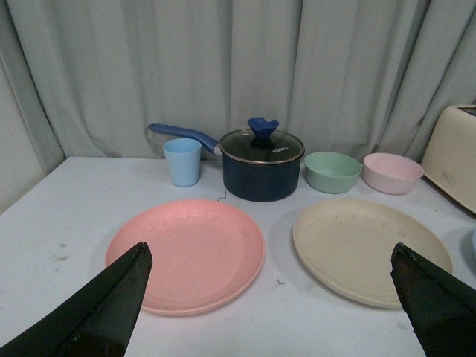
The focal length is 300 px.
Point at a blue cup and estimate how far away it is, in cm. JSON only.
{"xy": [182, 152], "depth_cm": 63.5}
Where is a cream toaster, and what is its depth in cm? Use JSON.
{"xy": [448, 163], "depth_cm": 59.5}
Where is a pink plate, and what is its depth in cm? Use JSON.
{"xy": [205, 243], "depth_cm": 47.1}
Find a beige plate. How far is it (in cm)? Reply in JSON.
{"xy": [346, 237], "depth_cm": 48.7}
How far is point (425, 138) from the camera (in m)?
0.67
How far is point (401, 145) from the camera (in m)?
0.69
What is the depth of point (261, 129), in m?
0.56
